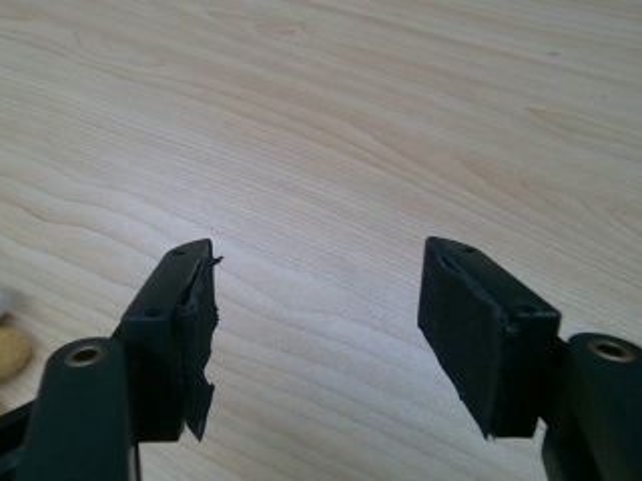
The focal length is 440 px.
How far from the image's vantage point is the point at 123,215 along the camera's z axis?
20.7cm

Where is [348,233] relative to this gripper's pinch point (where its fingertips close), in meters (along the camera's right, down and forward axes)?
(0.014, -0.010, 0.095)

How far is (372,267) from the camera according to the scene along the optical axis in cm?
19.9

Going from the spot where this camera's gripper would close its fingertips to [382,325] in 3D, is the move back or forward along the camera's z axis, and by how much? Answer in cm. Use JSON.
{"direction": "forward", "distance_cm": 7.1}

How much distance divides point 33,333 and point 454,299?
17.2 cm

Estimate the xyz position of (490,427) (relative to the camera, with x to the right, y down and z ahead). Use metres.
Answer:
(0.029, 0.032, 0.077)

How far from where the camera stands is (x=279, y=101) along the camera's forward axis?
254 mm

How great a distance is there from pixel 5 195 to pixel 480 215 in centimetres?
23.9

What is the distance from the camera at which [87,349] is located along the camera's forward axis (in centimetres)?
6.5

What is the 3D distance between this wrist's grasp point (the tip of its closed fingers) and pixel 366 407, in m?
0.080

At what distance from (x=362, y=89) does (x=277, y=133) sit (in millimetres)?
61

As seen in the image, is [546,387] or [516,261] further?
[516,261]

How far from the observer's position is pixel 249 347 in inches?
6.92

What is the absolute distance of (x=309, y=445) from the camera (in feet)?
0.519

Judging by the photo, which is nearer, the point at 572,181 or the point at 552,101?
the point at 572,181

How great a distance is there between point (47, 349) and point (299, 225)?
0.122 m

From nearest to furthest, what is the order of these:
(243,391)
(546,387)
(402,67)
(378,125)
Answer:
1. (546,387)
2. (243,391)
3. (378,125)
4. (402,67)

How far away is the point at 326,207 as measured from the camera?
0.215m

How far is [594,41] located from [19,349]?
0.363 m

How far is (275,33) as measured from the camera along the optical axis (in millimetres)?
288

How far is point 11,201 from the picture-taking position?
208 mm

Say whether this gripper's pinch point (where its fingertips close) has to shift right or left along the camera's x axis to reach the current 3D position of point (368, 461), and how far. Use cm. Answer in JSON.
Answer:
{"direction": "right", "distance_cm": 1.8}

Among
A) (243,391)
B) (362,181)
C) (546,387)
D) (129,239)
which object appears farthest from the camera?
(362,181)

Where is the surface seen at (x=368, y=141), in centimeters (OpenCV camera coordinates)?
(2.5, -5.4, 23.9)

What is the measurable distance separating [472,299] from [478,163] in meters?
0.170

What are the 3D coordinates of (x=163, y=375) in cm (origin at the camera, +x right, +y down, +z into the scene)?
(-2.6, 2.2, 6.8)

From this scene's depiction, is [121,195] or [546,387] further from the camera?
[121,195]
